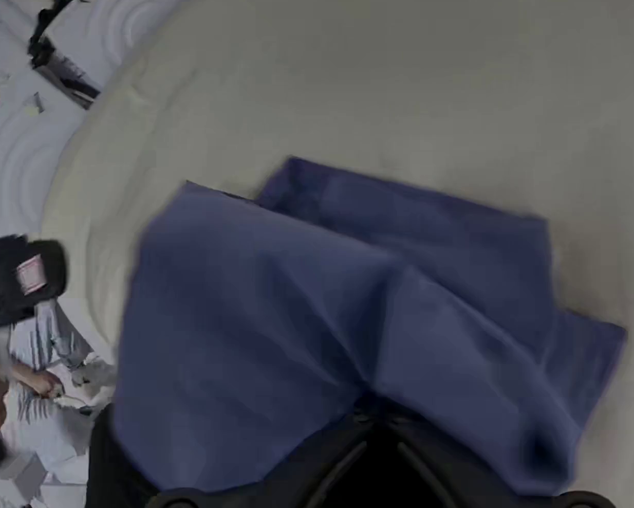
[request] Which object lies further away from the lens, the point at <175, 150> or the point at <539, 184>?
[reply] the point at <175, 150>
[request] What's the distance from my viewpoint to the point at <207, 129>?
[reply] 24.7cm
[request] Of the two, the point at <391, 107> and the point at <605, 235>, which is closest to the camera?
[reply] the point at <605, 235>
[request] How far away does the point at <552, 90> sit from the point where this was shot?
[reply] 12.3cm
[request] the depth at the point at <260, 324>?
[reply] 17.9cm
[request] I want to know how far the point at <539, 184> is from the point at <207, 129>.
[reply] 26.4cm
